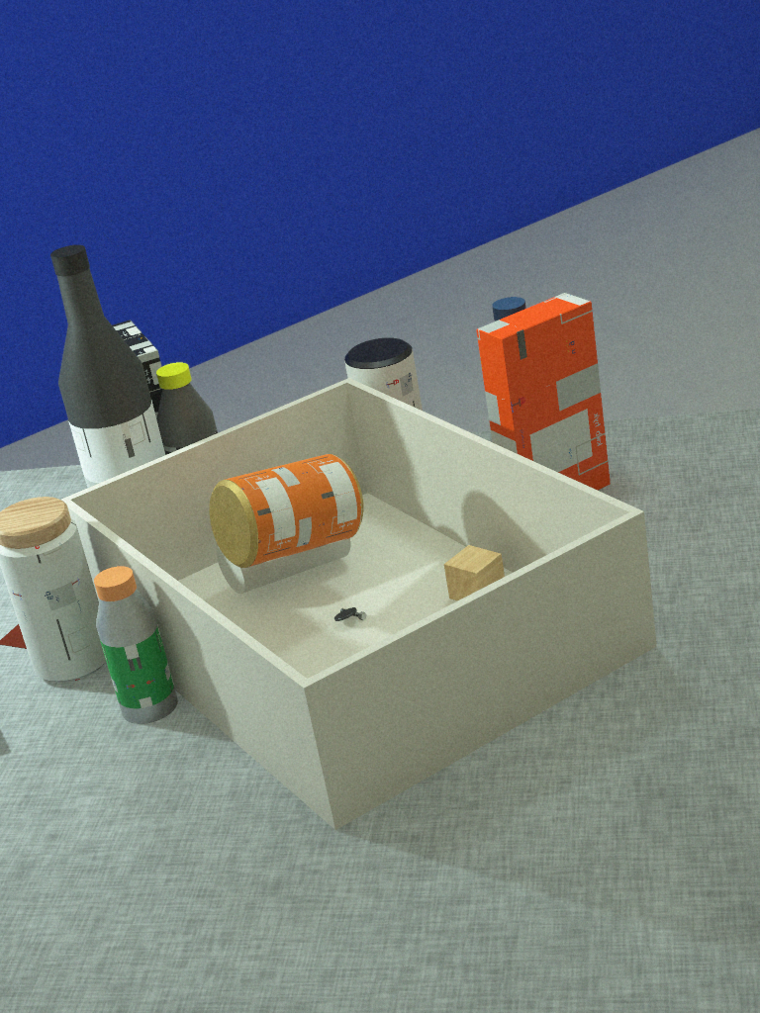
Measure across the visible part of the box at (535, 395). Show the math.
Physical size ≈ 10.7 cm
Endpoints: (486, 401), (600, 389)
Apparent size = √((600 − 486)² + (401 − 389)²) = 115 px
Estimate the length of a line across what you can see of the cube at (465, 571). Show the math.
Physical size ≈ 5.0 cm
Endpoints: (446, 581), (500, 554)
Apparent size = √((500 − 446)² + (581 − 554)²) = 60 px
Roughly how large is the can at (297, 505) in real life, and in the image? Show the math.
Physical size ≈ 12.7 cm
Endpoints: (212, 530), (359, 488)
Apparent size = √((359 − 212)² + (530 − 488)²) = 153 px
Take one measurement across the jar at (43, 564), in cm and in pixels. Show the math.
Physical size ≈ 15.5 cm
Endpoints: (25, 499), (77, 680)
Apparent size = √((77 − 25)² + (680 − 499)²) = 188 px
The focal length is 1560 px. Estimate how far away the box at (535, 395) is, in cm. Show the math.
Distance from the camera = focal length × physical size ÷ apparent size = 1560 × 10.7 ÷ 115 = 145.1 cm
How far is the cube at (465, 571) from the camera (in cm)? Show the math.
Distance from the camera = focal length × physical size ÷ apparent size = 1560 × 5.0 ÷ 60 = 130.0 cm
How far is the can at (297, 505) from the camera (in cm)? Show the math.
Distance from the camera = focal length × physical size ÷ apparent size = 1560 × 12.7 ÷ 153 = 129.5 cm
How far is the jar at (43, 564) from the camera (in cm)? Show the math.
Distance from the camera = focal length × physical size ÷ apparent size = 1560 × 15.5 ÷ 188 = 128.6 cm
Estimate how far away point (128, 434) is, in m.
1.38
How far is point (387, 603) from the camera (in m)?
1.32
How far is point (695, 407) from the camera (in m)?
3.48
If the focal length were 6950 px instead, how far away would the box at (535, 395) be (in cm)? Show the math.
Distance from the camera = focal length × physical size ÷ apparent size = 6950 × 10.7 ÷ 115 = 646.7 cm
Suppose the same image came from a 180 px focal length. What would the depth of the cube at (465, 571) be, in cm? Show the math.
Distance from the camera = focal length × physical size ÷ apparent size = 180 × 5.0 ÷ 60 = 15.0 cm
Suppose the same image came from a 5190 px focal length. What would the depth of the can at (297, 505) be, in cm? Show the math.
Distance from the camera = focal length × physical size ÷ apparent size = 5190 × 12.7 ÷ 153 = 430.8 cm
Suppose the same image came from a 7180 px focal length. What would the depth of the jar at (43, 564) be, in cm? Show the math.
Distance from the camera = focal length × physical size ÷ apparent size = 7180 × 15.5 ÷ 188 = 592.0 cm
